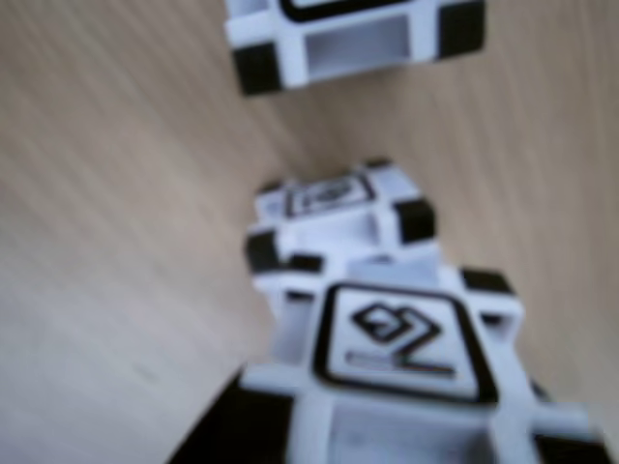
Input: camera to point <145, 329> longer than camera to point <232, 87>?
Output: yes
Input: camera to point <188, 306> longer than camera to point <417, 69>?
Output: yes
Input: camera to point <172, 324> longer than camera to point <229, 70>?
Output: yes
